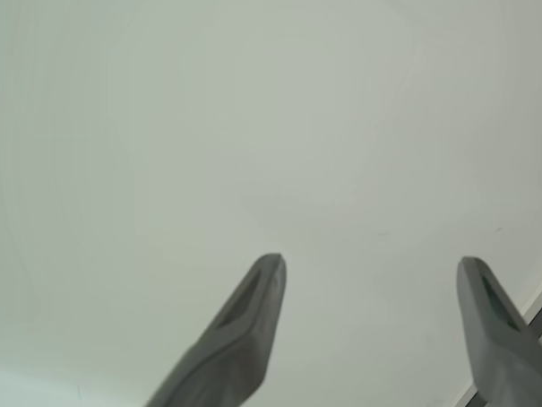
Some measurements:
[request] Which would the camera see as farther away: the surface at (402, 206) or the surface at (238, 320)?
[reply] surface at (402, 206)
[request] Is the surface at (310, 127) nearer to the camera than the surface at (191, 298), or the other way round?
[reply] surface at (310, 127)
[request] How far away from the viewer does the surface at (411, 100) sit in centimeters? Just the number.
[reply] 57.4
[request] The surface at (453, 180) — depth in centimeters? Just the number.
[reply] 61.4
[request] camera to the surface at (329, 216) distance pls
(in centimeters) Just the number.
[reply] 68.4
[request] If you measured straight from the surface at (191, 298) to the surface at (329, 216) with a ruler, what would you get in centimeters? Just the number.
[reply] 30.3
